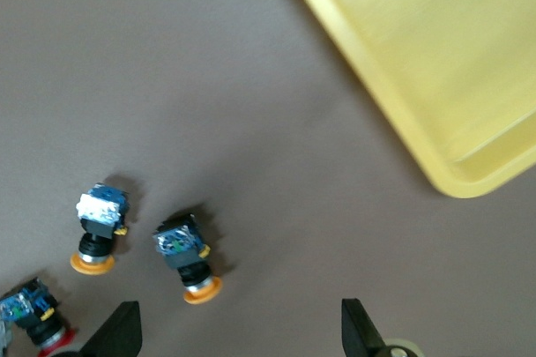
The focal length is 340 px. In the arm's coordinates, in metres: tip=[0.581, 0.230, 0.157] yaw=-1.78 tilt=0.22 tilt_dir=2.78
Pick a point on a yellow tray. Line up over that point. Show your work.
Yellow tray: pixel (442, 44)
Going straight down, the gripper lands at: (256, 187)
Gap right in the image ≈ 0.155 m
Gap up in the image ≈ 0.124 m
Image right, in the arm's axes = (cos(yaw), sin(yaw)) = (cos(-1.78), sin(-1.78)) = (-0.208, -0.978)
Image up, in the arm's axes = (-sin(yaw), cos(yaw)) = (0.978, -0.208)
Move = gap right × image right + gap up × image up = 0.155 × (-0.208, -0.978) + 0.124 × (0.978, -0.208) = (0.089, -0.177) m
Goal = tip + move = (0.581, 0.230) + (0.089, -0.177) = (0.670, 0.053) m
Distance to move = √(0.089² + (-0.177)²) = 0.198 m
Already lined up (within 0.02 m)? 0.198 ≥ 0.02, so no
